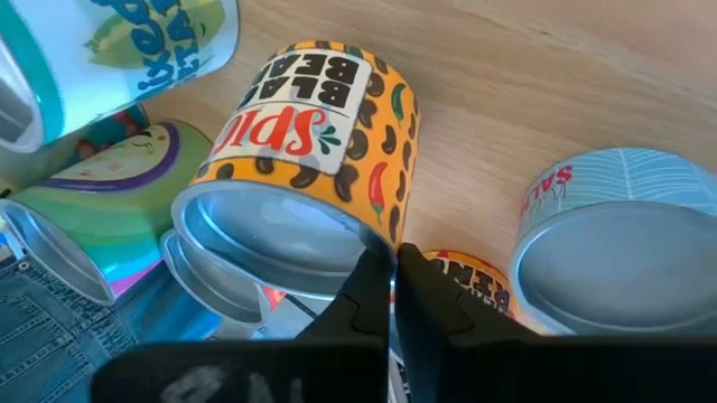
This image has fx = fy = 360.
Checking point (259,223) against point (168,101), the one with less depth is point (259,223).
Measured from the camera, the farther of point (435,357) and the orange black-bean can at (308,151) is the orange black-bean can at (308,151).
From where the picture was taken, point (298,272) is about 5.1 in away.
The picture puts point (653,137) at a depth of 4.4 in.
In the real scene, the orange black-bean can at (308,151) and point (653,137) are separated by 4.2 in, point to point.
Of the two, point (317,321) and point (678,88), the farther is point (678,88).
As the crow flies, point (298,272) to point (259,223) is 0.9 in.
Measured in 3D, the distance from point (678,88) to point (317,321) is 4.7 in.
